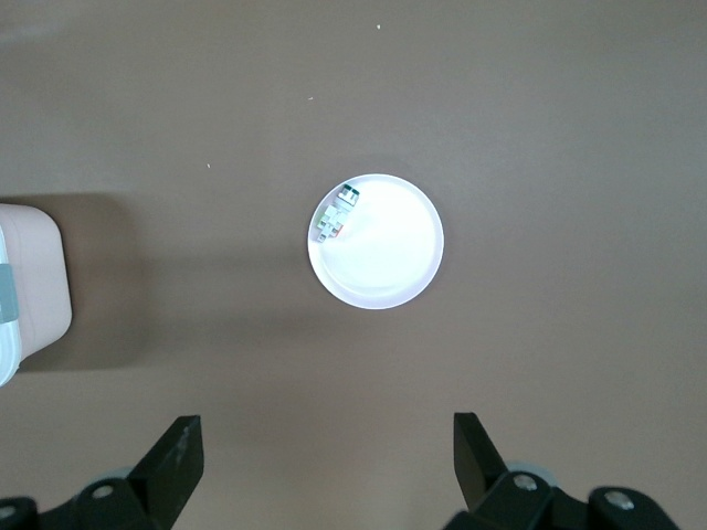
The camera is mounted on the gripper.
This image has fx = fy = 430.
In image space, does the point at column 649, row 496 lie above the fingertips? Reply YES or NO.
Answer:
NO
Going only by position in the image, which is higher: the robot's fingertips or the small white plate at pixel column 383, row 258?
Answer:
the small white plate at pixel column 383, row 258
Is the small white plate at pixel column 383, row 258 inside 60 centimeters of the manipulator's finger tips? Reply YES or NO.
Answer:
YES
